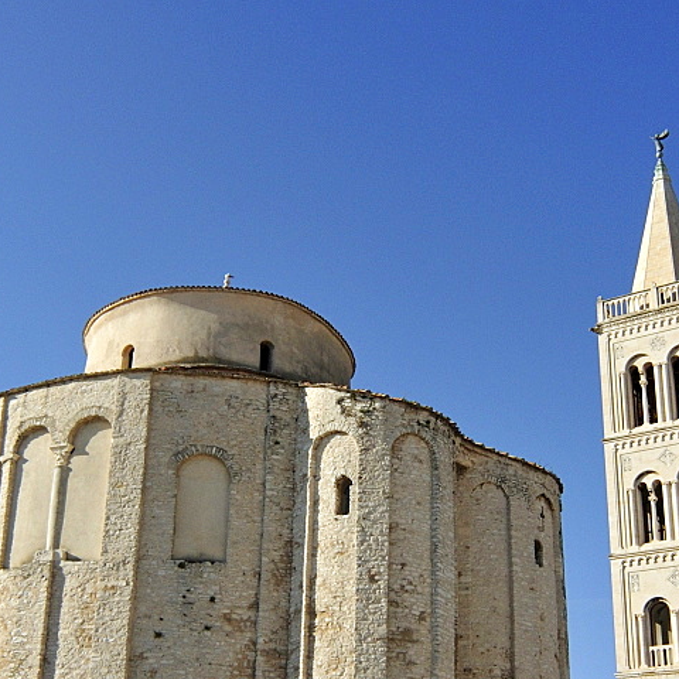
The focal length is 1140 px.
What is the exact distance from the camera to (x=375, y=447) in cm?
1999

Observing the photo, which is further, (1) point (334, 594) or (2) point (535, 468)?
(2) point (535, 468)

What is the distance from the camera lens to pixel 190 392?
2067 centimetres

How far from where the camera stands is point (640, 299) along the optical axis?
45860 millimetres

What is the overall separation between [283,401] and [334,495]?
7.16 feet

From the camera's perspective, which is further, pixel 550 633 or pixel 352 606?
pixel 550 633

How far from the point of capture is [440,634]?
19.2m

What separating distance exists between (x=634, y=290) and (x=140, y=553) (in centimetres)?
3150

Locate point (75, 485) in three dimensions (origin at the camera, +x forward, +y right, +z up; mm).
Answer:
(20243, -4740, -2641)

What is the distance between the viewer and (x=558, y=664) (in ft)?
73.6

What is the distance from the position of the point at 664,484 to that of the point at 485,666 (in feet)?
73.8

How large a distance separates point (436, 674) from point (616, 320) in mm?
28966

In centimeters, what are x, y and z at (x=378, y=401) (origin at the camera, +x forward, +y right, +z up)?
(2042, 70, -112)

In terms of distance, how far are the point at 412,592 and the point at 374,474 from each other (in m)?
2.14

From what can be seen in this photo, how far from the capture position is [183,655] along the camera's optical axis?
18589mm

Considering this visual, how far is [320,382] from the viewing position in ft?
72.6

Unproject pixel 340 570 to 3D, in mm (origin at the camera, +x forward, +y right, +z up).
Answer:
(19075, 13, -3939)

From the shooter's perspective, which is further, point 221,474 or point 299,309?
point 299,309

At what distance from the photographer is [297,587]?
19301 millimetres

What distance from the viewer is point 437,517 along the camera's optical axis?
66.4 ft

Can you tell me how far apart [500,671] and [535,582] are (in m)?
2.24
